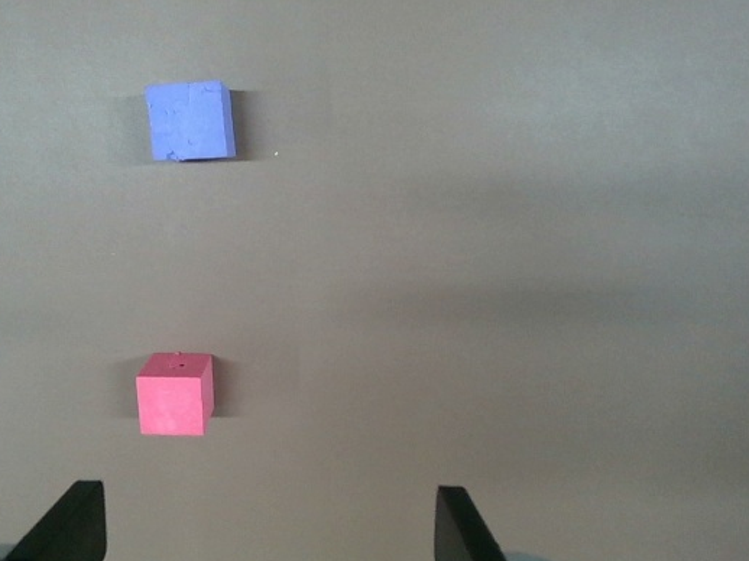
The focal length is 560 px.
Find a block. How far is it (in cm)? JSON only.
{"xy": [191, 125], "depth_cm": 45.1}
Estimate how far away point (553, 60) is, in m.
0.490
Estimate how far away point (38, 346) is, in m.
0.564
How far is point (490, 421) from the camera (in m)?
0.584
